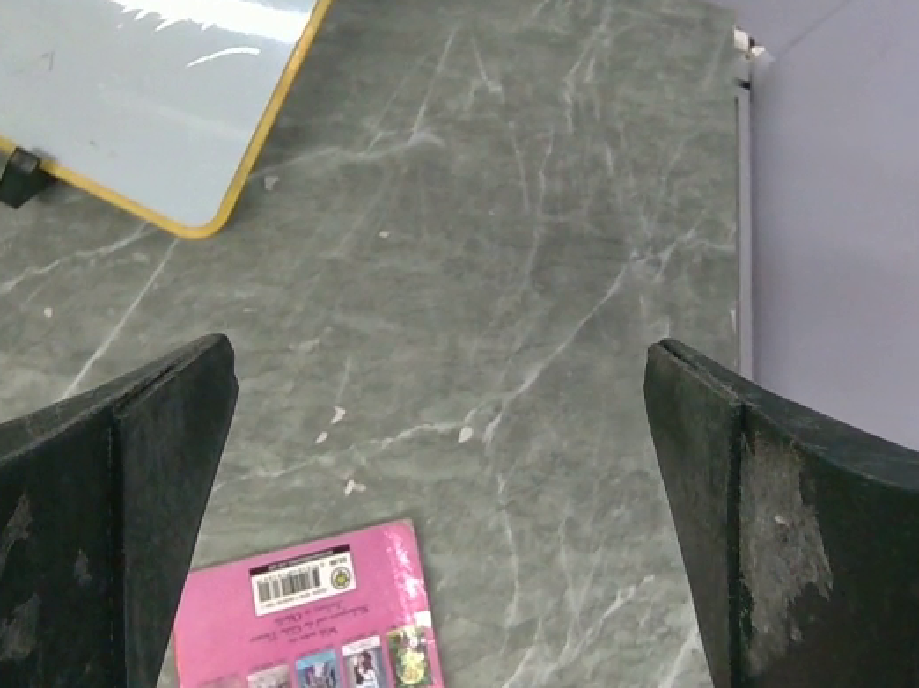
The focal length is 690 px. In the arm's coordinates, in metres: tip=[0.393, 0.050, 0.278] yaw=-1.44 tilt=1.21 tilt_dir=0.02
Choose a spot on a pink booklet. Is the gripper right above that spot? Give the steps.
Pink booklet: pixel (324, 616)
Where the gripper would land: (326, 435)
Gap right in the picture ≈ 0.005 m
Gap up in the picture ≈ -0.093 m
Picture right, in the arm's axes = (cos(yaw), sin(yaw)) = (cos(-1.44), sin(-1.44)) = (0.130, -0.991)
Picture up, in the arm's axes = (-sin(yaw), cos(yaw)) = (0.991, 0.130)
Move = gap right × picture right + gap up × picture up = 0.005 × (0.130, -0.991) + (-0.093) × (0.991, 0.130) = (-0.092, -0.017) m
Goal = tip + move = (0.393, 0.050) + (-0.092, -0.017) = (0.301, 0.033) m
Distance to move = √((-0.092)² + (-0.017)²) = 0.094 m
Lined up (within 0.02 m)? 0.094 ≥ 0.02, so no
